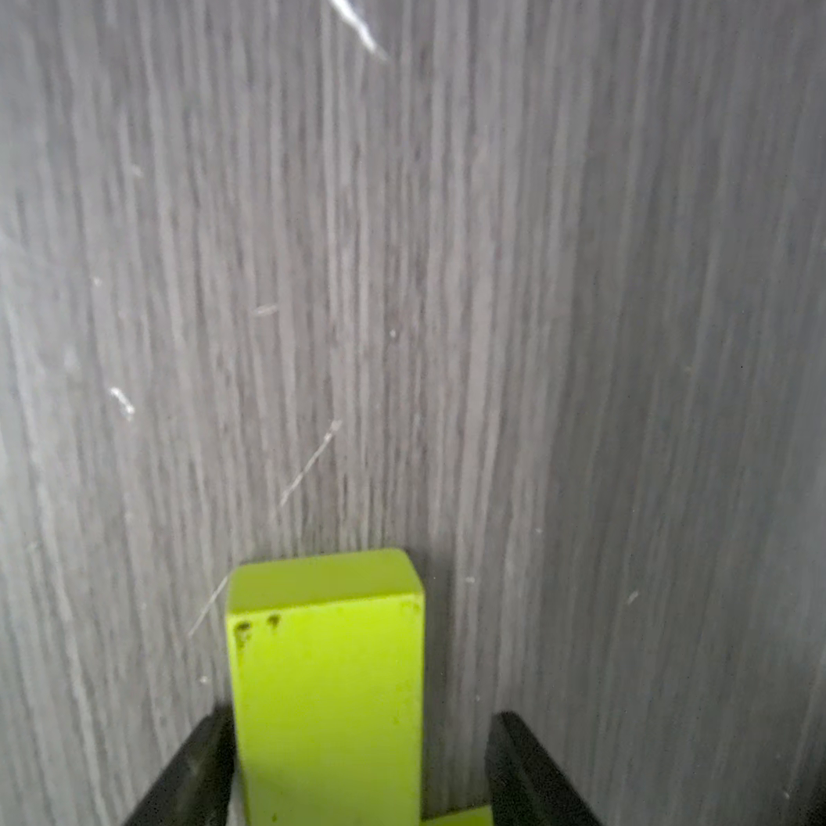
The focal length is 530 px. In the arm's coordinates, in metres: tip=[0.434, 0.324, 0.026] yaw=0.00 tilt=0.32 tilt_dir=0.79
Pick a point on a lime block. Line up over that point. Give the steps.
Lime block: pixel (328, 680)
Where the gripper would land: (374, 738)
Error right in the picture ~ -0.010 m
Error up in the picture ~ 0.022 m
Picture right, in the arm's axes = (cos(yaw), sin(yaw)) = (cos(0.00), sin(0.00)) = (1.000, 0.000)
Picture up, in the arm's axes = (-sin(yaw), cos(yaw)) = (0.000, 1.000)
Move = error right * picture right + error up * picture up = -0.010 * (1.000, 0.000) + 0.022 * (0.000, 1.000) = (-0.010, 0.022) m
Target = tip + move = (0.434, 0.324) + (-0.010, 0.022) = (0.424, 0.346) m
Distance to move = sqrt((-0.010)**2 + 0.022**2) = 0.024 m
Lined up to begin with (within 0.02 m)? 0.024 >= 0.02, so no
